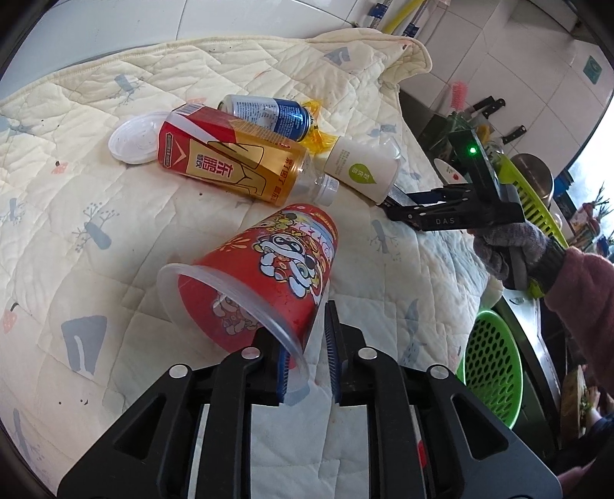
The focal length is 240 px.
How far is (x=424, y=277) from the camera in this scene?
0.863 feet

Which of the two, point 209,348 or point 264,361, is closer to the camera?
point 264,361

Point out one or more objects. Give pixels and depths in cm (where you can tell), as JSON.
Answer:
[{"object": "cream quilt", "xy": [96, 230]}, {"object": "red printed plastic cup", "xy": [269, 276], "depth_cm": 10.0}, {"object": "blue can", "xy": [269, 113], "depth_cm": 24.2}, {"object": "green basket", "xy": [491, 365], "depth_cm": 37.0}, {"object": "white lid", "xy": [132, 140], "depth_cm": 20.2}, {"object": "orange drink bottle", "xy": [230, 165], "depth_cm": 18.9}]

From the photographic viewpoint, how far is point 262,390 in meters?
0.064

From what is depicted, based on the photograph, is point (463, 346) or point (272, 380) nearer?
point (272, 380)

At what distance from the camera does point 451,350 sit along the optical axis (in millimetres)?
217

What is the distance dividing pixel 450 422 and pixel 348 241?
0.212 meters

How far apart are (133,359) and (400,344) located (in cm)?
22.0

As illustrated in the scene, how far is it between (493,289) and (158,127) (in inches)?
23.92

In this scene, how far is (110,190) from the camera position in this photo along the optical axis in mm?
167

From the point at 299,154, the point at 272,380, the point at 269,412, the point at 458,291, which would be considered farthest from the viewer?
the point at 458,291

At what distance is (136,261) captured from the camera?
0.484 ft

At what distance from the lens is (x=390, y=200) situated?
0.300 m

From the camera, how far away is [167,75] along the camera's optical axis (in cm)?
20.8

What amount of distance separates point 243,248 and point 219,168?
0.119 meters

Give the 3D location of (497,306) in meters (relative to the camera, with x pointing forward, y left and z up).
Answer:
(0.371, -0.397, -0.123)

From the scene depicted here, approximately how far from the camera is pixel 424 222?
0.240 metres

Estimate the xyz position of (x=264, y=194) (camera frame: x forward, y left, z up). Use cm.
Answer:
(20.7, 4.0, 4.9)
